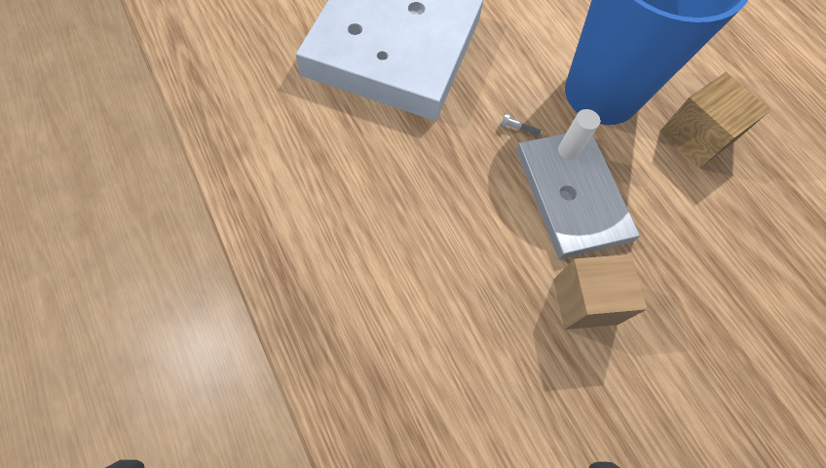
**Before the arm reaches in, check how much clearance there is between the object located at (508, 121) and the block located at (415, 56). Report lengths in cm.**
4cm

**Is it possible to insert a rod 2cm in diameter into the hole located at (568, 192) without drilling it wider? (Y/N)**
N

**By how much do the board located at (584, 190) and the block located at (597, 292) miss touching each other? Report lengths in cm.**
1cm

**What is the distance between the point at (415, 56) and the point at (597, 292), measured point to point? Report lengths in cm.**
18cm

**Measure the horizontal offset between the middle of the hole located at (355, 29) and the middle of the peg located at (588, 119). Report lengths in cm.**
16cm

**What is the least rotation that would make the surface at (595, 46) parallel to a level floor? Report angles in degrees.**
84°

